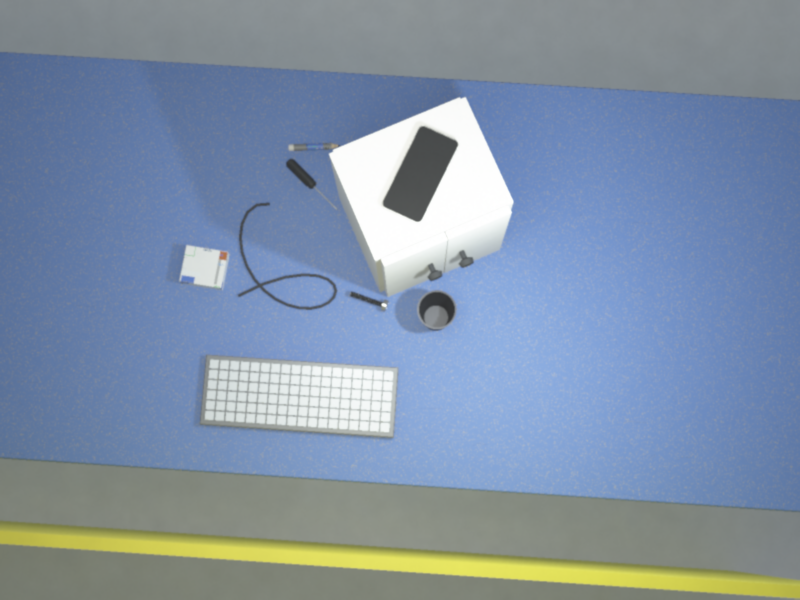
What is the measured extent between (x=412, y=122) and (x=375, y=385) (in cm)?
50.7

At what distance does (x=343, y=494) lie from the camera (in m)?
3.03

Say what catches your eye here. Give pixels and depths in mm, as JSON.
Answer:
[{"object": "box", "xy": [204, 267], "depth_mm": 2442}]

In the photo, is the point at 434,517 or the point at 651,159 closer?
the point at 651,159

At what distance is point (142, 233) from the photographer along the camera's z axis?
2.48 m

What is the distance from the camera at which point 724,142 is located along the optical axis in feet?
8.20

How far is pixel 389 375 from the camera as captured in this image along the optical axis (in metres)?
2.41

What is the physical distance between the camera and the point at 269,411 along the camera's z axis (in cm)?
240.4

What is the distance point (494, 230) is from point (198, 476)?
44.59 inches

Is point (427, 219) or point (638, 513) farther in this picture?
point (638, 513)

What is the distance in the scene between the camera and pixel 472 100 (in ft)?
8.26

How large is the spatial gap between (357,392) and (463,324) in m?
0.24

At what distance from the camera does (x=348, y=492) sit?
302.7 cm

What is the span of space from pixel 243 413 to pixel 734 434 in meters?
0.90

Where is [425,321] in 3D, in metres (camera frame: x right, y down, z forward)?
(0.048, 0.040, 2.442)

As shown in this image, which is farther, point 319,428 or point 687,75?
point 687,75

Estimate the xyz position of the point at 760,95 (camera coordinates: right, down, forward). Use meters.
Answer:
(0.875, -0.496, 3.178)

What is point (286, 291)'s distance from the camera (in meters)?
2.46
